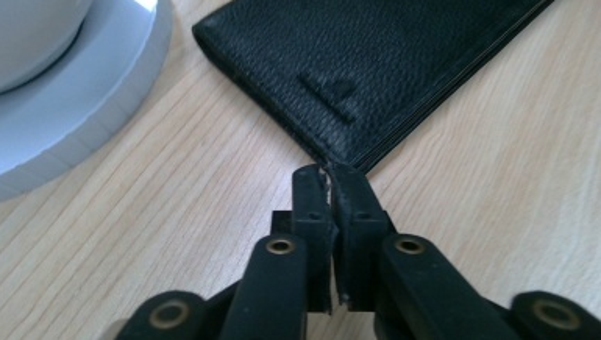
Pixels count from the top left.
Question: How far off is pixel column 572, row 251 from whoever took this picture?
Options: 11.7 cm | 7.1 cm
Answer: 11.7 cm

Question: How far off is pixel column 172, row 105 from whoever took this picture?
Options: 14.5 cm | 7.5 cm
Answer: 14.5 cm

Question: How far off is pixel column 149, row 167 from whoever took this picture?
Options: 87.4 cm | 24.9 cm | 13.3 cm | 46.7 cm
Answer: 13.3 cm

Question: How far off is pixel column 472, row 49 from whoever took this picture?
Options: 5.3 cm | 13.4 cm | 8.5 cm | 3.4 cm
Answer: 13.4 cm

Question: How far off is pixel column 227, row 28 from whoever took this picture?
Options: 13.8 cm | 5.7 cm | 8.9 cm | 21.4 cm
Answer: 13.8 cm

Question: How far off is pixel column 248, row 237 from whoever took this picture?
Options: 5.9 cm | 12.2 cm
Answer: 12.2 cm

